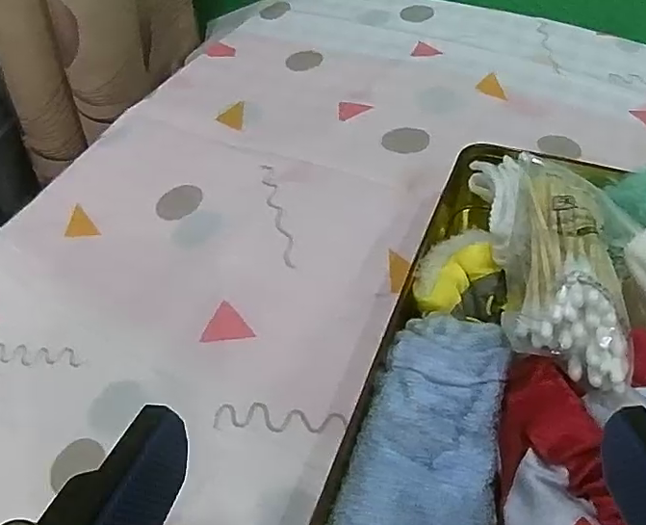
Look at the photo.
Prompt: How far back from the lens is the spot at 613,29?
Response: Approximately 18.2 in.

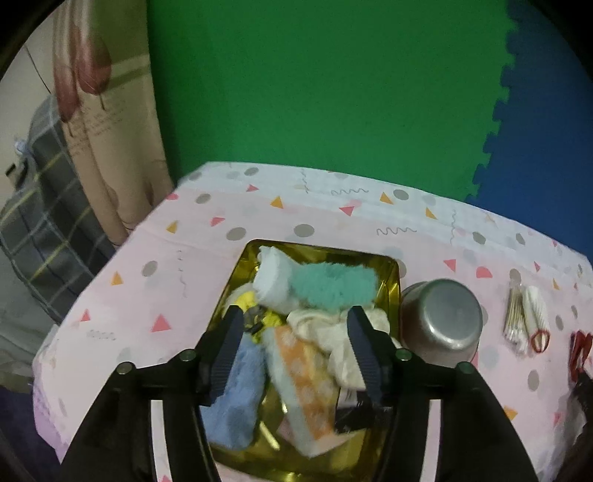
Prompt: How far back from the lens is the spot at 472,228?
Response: Approximately 13.0 in.

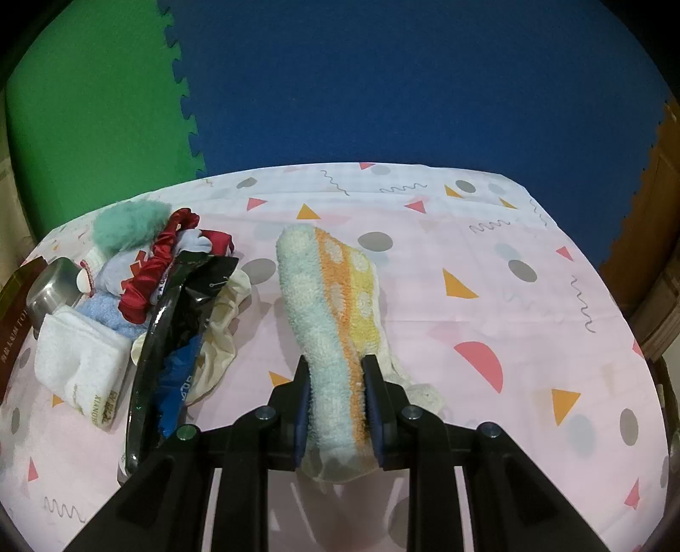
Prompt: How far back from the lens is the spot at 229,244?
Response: Approximately 8.5 in.

